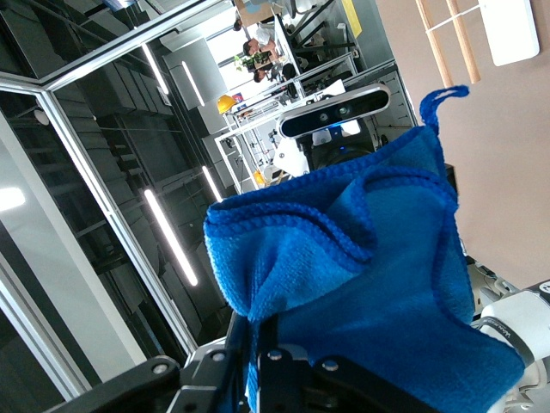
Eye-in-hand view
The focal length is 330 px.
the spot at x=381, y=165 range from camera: 14 cm
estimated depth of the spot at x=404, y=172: 14 cm
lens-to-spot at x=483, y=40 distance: 65 cm
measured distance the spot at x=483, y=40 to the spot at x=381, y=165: 70 cm
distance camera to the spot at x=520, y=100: 63 cm
